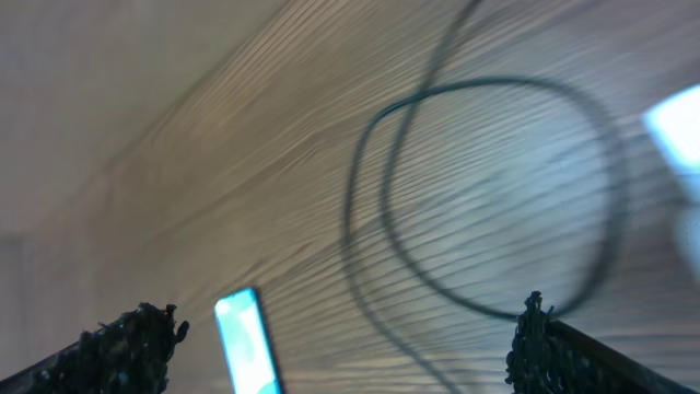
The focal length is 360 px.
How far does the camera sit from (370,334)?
319 mm

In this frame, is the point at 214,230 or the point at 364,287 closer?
the point at 364,287

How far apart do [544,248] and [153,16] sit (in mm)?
416

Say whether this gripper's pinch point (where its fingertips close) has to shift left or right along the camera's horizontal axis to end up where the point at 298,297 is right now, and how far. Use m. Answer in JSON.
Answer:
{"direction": "left", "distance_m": 0.050}

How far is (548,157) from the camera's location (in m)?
0.244

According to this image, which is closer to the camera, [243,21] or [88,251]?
[243,21]

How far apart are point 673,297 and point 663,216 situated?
0.047 meters

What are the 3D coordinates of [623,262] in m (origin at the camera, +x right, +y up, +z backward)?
(0.173, -0.042, -0.219)

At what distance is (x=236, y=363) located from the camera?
405 mm

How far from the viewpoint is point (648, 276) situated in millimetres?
213

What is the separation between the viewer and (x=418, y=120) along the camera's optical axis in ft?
0.976

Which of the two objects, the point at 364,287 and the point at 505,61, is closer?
the point at 505,61

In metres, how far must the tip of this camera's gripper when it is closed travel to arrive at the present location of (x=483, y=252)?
0.200

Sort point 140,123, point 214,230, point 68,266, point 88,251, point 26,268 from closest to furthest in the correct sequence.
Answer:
point 214,230, point 140,123, point 88,251, point 68,266, point 26,268

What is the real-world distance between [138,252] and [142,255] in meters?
0.015

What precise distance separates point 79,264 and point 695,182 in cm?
87.0

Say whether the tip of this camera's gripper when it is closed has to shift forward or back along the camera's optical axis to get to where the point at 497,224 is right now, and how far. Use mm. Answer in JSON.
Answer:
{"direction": "forward", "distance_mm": 167}

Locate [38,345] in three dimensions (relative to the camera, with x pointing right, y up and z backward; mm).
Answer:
(-690, -336, -789)

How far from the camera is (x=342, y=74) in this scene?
13.45 inches

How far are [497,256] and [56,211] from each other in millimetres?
877

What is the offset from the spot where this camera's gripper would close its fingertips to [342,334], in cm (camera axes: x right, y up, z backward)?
(-0.3, -9.6, -24.0)

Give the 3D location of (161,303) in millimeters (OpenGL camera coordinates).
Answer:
(-268, -157, -511)

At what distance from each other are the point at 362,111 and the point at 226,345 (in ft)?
1.020

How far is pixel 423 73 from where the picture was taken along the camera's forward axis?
296 millimetres

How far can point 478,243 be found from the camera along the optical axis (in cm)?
26.8

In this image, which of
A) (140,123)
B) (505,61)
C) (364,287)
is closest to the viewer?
(505,61)

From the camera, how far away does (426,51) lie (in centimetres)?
29.5
